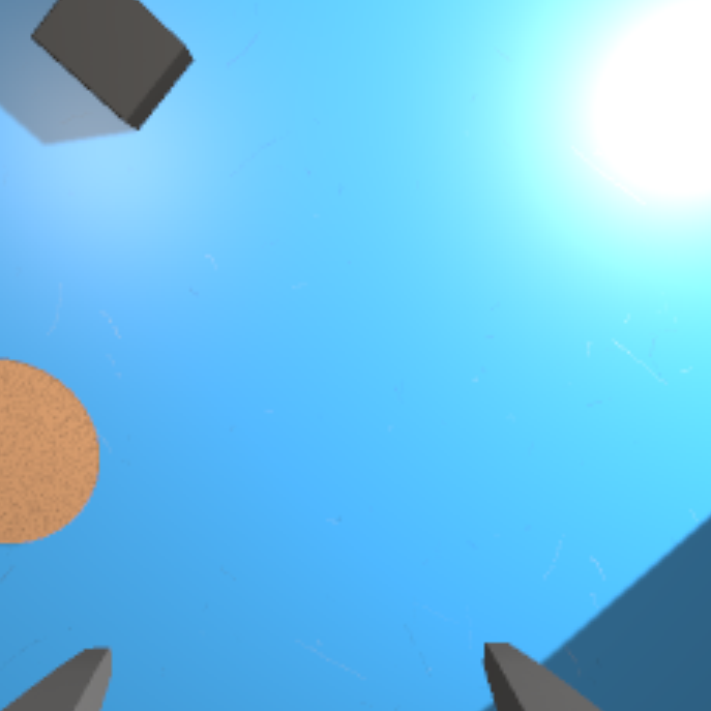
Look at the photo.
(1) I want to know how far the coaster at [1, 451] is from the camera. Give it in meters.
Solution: 0.433 m
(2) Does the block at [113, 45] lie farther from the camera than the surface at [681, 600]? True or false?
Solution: false
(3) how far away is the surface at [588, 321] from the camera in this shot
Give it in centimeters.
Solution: 45.1 cm
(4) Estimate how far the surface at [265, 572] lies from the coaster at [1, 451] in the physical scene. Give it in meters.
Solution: 0.148 m
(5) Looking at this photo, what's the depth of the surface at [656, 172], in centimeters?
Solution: 44.3 cm
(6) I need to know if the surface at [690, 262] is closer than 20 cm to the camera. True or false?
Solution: false
